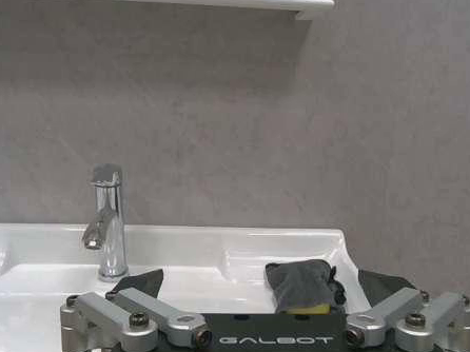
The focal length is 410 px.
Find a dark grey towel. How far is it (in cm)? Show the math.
Pixel: (304, 285)
Edge pixels: (271, 286), (342, 284)
Size in pixels = √((342 − 271)² + (286 − 284)²) = 71 px
Actual size ≈ 11.0 cm
Depth = focal length × actual size / size in pixels = 410 × 11.0 / 71 = 63.5 cm
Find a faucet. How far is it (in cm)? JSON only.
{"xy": [104, 233], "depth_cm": 59.0}
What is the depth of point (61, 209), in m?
0.73
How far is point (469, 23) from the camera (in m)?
0.70
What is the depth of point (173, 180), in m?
0.73
